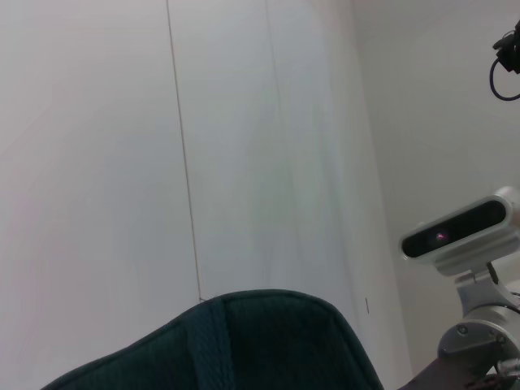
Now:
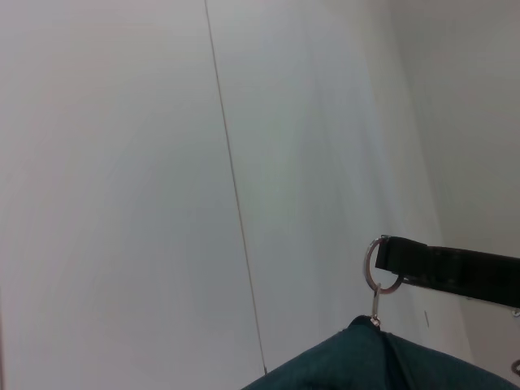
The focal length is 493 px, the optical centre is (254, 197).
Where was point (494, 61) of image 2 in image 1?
[447, 58]
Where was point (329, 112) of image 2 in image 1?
[286, 95]
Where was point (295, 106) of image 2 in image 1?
[252, 85]
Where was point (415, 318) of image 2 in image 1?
[356, 305]
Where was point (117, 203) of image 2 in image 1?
[54, 171]
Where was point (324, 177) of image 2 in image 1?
[277, 160]
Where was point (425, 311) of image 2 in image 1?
[365, 299]
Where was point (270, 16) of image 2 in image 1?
out of view
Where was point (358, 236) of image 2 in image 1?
[307, 221]
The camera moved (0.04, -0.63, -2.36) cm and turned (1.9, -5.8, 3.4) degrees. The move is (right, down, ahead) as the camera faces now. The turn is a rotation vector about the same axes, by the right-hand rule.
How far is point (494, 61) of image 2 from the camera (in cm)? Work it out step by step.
In image 1: (447, 58)
Lens distortion: small
With the camera's turn undone = (447, 58) rotated by (-1.9, 5.8, -3.4) degrees = (496, 57)
Disparity in y = 57 - 61 = -4 px, too small to triangulate
Depth ~ 159.2 cm
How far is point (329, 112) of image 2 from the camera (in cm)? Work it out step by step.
In image 1: (286, 95)
Lens distortion: small
With the camera's turn undone = (286, 95) rotated by (-1.9, 5.8, -3.4) degrees = (331, 108)
Disparity in y = 108 - 112 = -4 px, too small to triangulate
Depth ~ 113.1 cm
